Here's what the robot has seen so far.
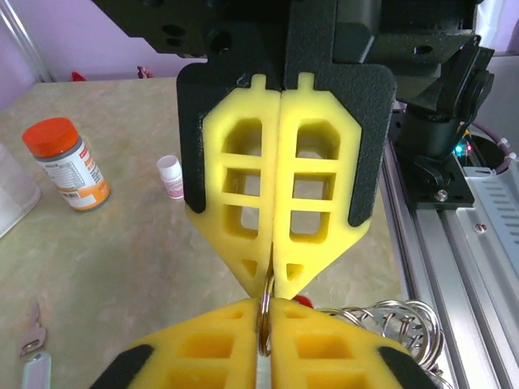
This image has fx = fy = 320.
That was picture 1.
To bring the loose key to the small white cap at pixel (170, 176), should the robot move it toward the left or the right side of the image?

right

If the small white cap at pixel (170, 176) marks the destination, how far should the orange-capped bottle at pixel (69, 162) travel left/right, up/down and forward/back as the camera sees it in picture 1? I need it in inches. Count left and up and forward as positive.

-4.2, -0.6, 1.1

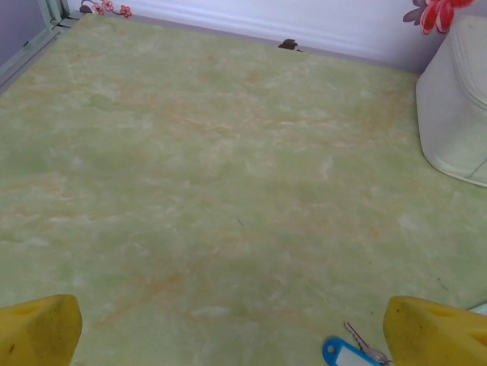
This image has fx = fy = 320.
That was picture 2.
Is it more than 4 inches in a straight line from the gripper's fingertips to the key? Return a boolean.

True

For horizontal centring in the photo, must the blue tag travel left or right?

left

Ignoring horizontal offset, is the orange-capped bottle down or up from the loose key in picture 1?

up

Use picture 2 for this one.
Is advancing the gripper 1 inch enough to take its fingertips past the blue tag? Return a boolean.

False

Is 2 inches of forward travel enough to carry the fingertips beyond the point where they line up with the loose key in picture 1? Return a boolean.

False

